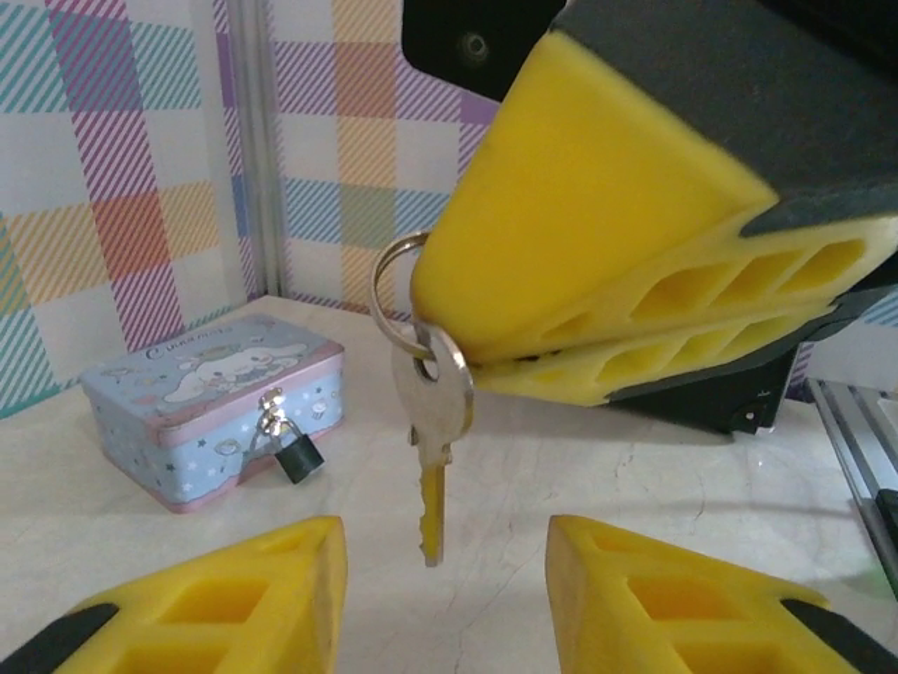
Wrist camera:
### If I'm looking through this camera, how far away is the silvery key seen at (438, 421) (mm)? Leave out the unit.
83

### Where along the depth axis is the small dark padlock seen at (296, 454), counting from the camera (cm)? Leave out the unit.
42.9

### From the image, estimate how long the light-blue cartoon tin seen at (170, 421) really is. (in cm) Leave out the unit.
20.0

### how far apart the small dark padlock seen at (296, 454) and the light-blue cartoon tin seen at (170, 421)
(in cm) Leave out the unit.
9.8

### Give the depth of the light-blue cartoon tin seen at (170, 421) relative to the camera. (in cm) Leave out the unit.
37.0

